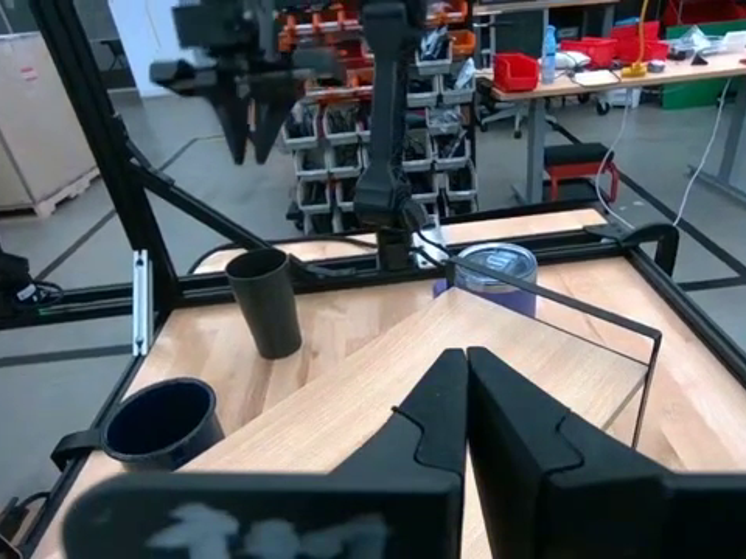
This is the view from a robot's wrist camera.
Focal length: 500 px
How much jaw opening does the black cup @ x=258, y=270 require? No need to be exact.
About 6 cm
If you measured the black cup @ x=258, y=270 with a tape, what would you get along its longest side? No need to be exact.
About 14 cm
Camera distance of the black cup @ x=258, y=270? No need to be exact.
About 64 cm
